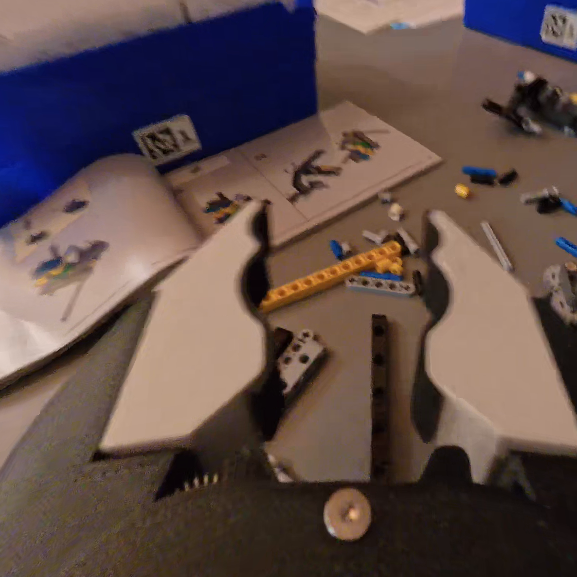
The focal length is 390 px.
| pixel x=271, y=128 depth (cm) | 33.8 |
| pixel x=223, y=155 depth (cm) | 32.8 |
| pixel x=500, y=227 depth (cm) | 23.0 |
